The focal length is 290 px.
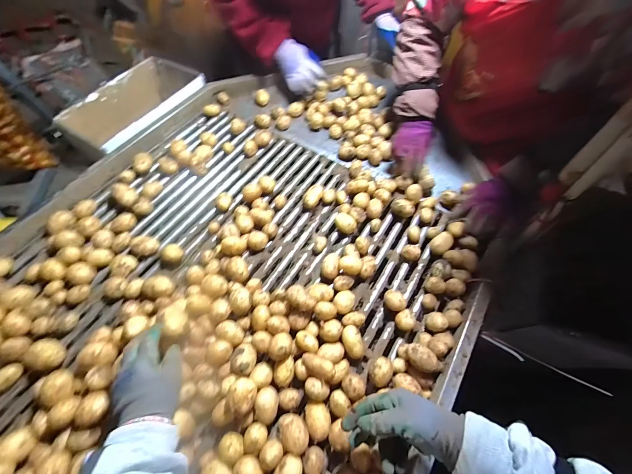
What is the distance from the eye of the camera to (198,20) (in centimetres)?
189.2

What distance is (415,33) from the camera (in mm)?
695

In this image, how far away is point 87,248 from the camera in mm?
668

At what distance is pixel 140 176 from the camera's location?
2.623 ft

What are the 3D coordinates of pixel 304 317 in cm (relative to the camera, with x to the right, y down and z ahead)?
(-2.3, 16.2, 57.5)

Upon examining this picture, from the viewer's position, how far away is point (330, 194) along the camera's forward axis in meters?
0.754

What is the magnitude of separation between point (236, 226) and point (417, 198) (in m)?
0.461

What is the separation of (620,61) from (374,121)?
1.707 feet

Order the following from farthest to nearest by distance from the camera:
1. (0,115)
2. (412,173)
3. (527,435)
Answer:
(0,115) → (412,173) → (527,435)

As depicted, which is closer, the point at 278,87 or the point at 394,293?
the point at 394,293

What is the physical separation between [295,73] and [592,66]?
0.709 metres

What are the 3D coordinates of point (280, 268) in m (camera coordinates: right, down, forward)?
(-0.083, 0.075, 0.675)

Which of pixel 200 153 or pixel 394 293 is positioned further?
pixel 200 153

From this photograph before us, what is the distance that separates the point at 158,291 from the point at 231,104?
0.671m

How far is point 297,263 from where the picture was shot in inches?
26.88

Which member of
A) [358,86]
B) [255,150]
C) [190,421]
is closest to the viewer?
[190,421]

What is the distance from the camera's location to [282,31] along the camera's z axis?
85.0 centimetres

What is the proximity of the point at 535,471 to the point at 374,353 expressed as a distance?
11.81 inches

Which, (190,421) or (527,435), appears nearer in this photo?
(527,435)

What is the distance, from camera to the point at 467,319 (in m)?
0.568

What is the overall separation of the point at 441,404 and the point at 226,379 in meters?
0.379

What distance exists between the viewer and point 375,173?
821mm

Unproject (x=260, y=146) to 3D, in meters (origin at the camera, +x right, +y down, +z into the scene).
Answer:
(-0.167, -0.273, 0.859)
